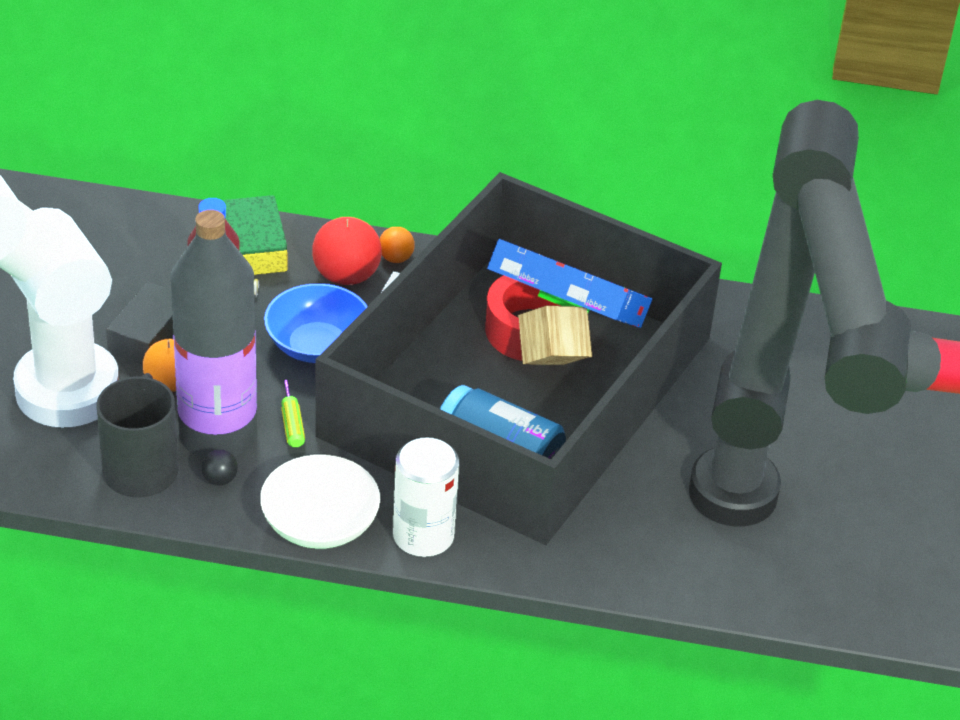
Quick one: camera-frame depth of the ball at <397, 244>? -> 2.72 metres
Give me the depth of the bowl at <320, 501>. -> 2.44 metres
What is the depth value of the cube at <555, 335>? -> 2.53 metres
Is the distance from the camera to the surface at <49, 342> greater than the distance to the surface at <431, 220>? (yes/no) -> no
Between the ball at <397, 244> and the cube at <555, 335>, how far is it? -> 0.29 metres
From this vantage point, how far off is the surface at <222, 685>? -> 3.20 metres
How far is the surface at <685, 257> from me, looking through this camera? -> 2.61 metres
